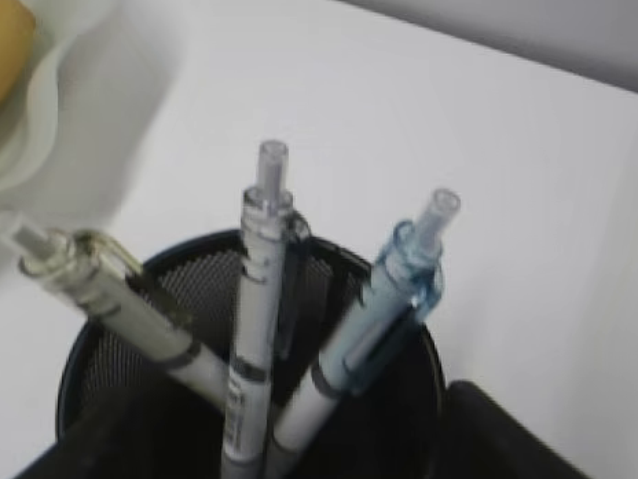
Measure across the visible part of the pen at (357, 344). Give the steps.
True size ≈ 1.4 cm
Opposite edges: (335, 330), (386, 362)
Size in pixels = √((386 − 335)² + (362 − 330)²) = 60 px
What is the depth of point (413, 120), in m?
0.276
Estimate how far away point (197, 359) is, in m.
0.169
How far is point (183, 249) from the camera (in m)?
0.157
